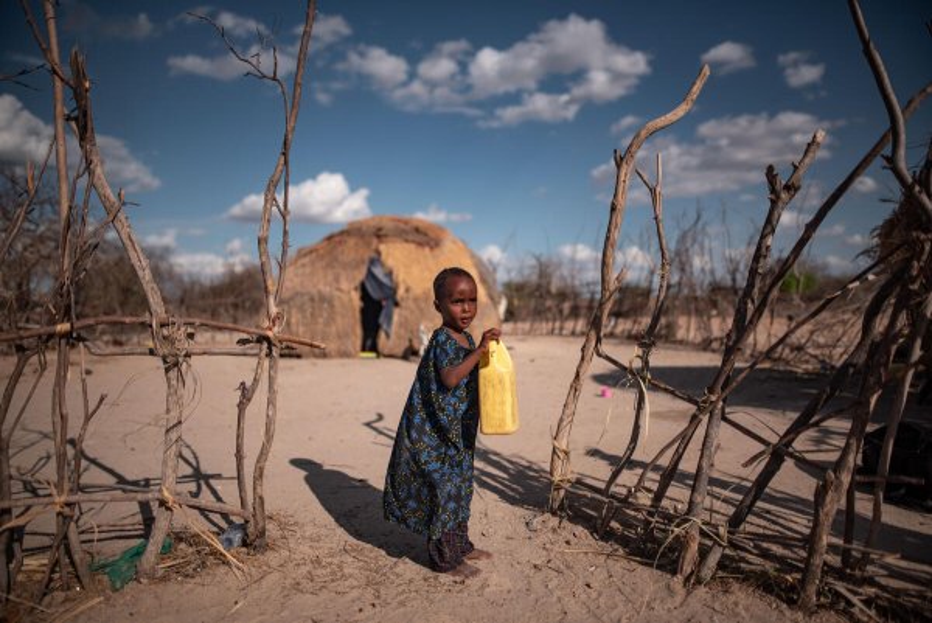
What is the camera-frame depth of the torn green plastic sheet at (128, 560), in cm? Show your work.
Edges: (109, 584), (170, 537)
True size across the view ≈ 33.0 cm
Apparent size = √((170 - 109)² + (584 - 537)²) = 77 px
Focal length ≈ 540 px
Distance from the camera = focal length · true size / apparent size = 540 · 33.0 / 77 = 231.4 cm
